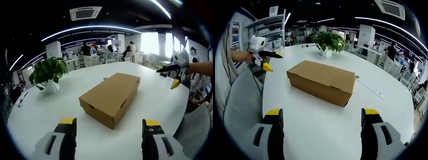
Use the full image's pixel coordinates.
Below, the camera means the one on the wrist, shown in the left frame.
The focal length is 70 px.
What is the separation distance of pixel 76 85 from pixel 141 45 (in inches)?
213.09

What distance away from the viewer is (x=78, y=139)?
0.593 feet

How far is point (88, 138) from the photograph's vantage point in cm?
18.9

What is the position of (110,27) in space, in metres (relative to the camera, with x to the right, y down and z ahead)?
(0.008, -3.963, 3.456)

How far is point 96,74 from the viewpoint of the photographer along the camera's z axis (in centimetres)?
72.5

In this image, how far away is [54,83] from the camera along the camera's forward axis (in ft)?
1.471

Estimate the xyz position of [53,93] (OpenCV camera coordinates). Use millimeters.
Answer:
(-468, 53, 445)

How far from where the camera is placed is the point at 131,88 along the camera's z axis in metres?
0.281

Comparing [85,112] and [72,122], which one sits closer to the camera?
[72,122]

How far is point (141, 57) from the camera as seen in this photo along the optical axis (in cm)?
384.7

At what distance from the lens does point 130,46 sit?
2.650 m

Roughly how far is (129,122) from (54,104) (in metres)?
0.440

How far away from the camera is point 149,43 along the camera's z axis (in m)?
3.545

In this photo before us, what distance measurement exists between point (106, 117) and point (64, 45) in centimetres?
705.6

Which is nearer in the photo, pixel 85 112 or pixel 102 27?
pixel 85 112

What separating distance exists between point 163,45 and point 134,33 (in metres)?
2.625

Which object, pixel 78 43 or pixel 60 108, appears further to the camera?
pixel 78 43
